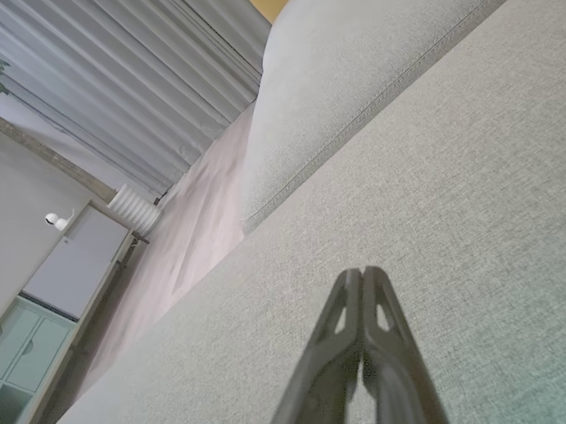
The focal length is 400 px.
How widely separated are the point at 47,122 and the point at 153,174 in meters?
0.89

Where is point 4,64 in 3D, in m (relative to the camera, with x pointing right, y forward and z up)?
(-1.875, 3.162, 0.998)

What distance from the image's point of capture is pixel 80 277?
2606 mm

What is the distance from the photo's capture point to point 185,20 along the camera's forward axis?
137.39 inches

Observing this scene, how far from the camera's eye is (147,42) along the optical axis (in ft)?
11.79

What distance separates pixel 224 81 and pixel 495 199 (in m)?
3.74

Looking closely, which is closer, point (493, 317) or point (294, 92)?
point (493, 317)

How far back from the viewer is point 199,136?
3.95 m

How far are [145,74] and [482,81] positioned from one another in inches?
150.77

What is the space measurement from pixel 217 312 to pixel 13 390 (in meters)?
2.18

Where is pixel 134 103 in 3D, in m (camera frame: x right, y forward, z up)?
(-1.244, 3.831, 0.920)

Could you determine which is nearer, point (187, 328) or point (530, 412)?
point (530, 412)

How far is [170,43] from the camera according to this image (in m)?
3.59

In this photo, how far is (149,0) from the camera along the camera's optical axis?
3.44 m

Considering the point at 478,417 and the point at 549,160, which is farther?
the point at 549,160

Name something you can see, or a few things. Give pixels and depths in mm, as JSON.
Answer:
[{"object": "cabinet", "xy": [30, 331], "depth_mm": 2212}]

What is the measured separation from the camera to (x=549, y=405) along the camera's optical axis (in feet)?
0.35

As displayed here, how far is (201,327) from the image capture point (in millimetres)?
343
